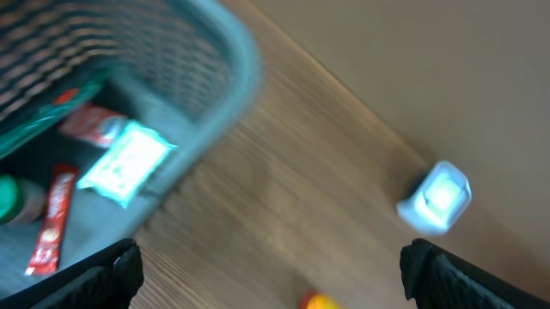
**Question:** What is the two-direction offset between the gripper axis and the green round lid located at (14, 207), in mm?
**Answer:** It's 311 mm left and 128 mm down.

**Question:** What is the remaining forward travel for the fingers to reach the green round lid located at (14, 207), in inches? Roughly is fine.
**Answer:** Approx. 8 in.

